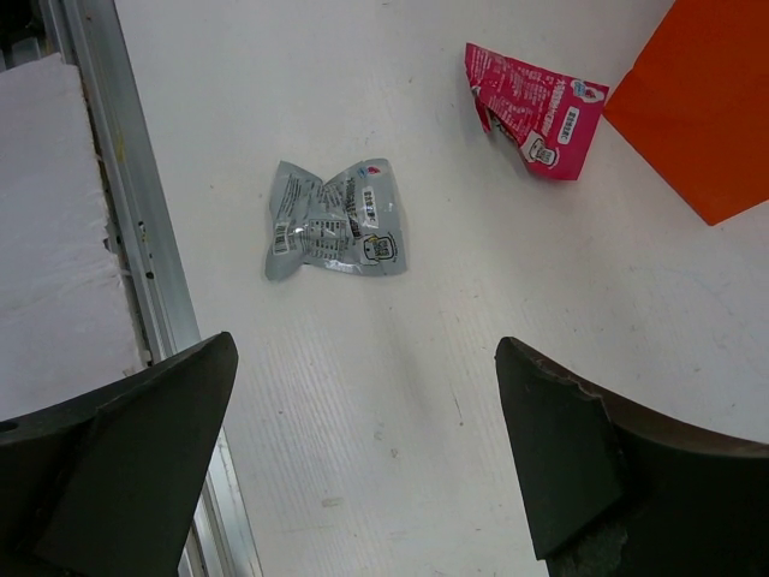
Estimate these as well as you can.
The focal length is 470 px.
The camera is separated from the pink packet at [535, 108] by 32.6 cm.
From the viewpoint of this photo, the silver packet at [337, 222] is 31.2 cm away.
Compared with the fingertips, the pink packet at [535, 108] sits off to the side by 10.9 cm right.
